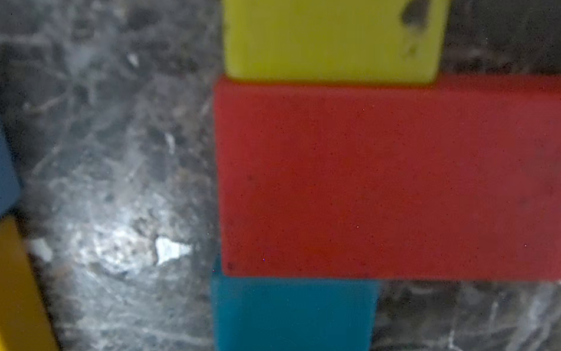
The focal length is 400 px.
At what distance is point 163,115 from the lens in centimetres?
7.2

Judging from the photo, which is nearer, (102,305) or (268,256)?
(268,256)

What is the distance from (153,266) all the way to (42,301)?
28mm

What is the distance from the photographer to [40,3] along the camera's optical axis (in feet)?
0.215

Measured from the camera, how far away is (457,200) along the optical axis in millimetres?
61

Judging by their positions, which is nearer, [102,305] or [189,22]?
[189,22]

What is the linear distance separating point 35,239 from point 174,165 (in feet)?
0.112

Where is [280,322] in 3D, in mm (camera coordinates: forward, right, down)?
(71, 0, 25)

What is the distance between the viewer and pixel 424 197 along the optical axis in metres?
0.060

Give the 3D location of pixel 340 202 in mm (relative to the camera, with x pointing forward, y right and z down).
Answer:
(61, 9, 4)

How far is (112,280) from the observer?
0.086 metres

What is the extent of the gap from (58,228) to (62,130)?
0.066 feet

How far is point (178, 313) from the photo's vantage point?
0.089m

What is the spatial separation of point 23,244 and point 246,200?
0.052m

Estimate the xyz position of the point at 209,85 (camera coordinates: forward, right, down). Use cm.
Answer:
(7.0, -1.2, -1.4)

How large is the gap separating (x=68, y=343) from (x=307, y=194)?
7.2 cm

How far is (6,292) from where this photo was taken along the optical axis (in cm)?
7.6

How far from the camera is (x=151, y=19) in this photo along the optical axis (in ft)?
0.217

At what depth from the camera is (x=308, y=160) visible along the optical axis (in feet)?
0.192

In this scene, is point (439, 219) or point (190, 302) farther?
point (190, 302)

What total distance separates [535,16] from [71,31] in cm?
7.6
